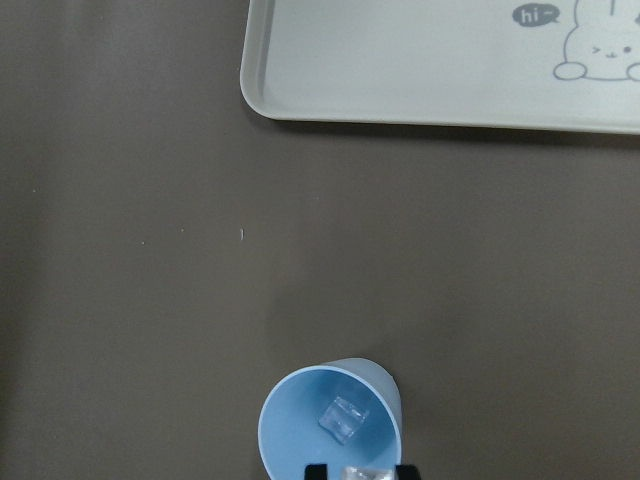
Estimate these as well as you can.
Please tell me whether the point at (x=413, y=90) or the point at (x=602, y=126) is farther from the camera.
the point at (x=413, y=90)
